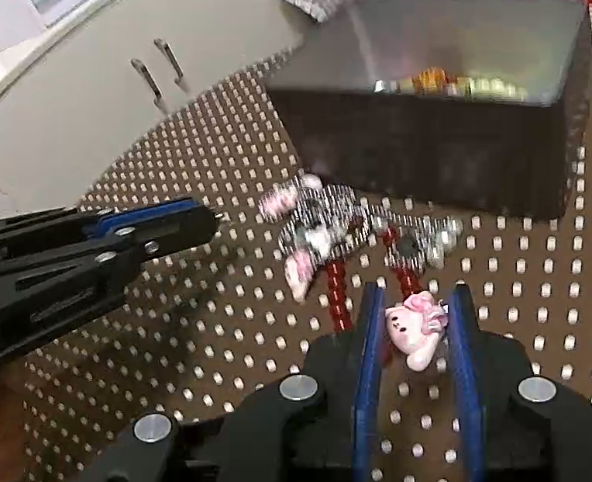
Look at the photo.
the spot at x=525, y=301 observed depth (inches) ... 6.8
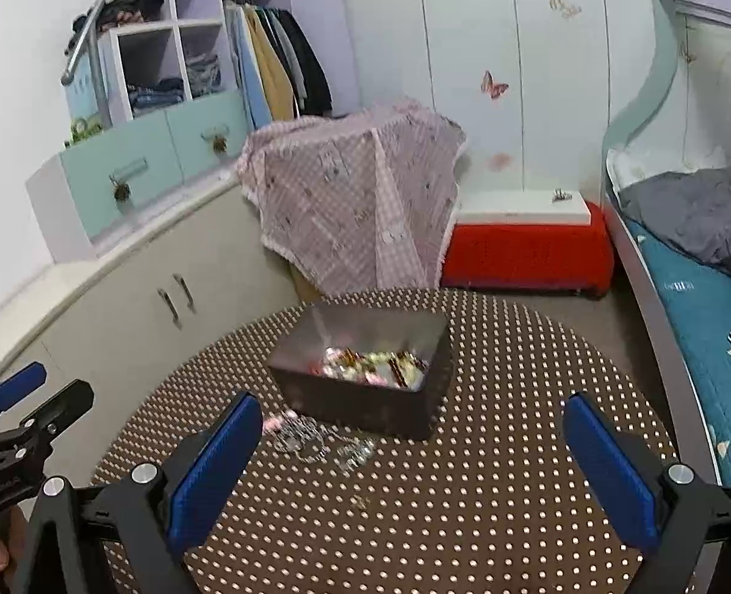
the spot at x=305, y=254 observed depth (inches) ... 49.7
